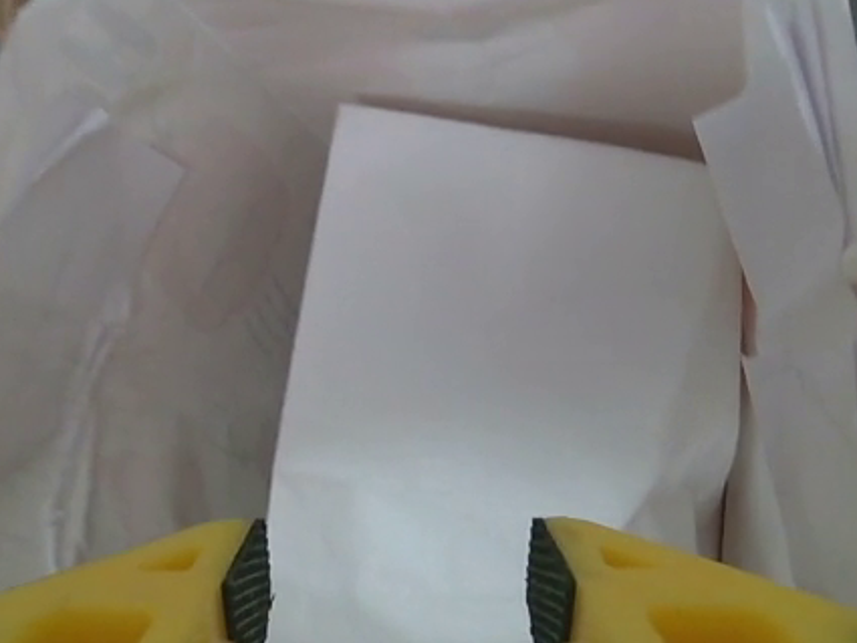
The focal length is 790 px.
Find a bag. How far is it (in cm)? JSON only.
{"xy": [146, 285], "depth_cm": 17.5}
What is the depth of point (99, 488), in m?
0.17
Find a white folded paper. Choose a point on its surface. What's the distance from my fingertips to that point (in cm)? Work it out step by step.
Where the fingertips would meet: at (398, 553), depth ≈ 9.3 cm
White folded paper: at (509, 325), depth ≈ 18.1 cm
Ahead = object depth - fingertip depth = 18.1 - 9.3 = 8.8 cm
Right of the fingertips ≈ 2.6 cm
Down from the fingertips ≈ -2.0 cm
Distance = sqrt(ahead^2 + right^2 + down^2) = sqrt(8.8^2 + 2.6^2 + (-2.0)^2) = 9.4 cm
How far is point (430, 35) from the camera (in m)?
0.16
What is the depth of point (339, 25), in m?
0.16
